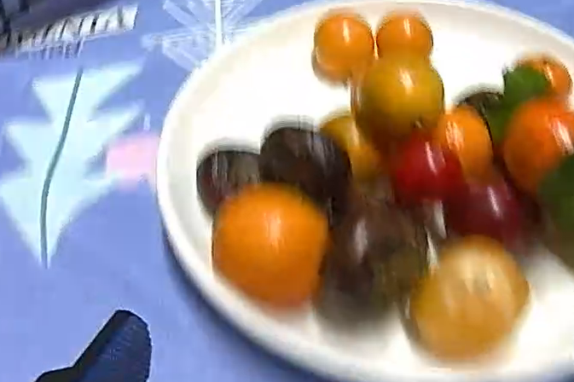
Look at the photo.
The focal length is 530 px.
[INFO] the dark round fruit seen at column 300, row 158 range from camera: 20 centimeters.
[INFO] max dimension of the dark round fruit seen at column 300, row 158: 4 centimeters.
[INFO] the dark round fruit seen at column 300, row 158_width: 2 centimeters.
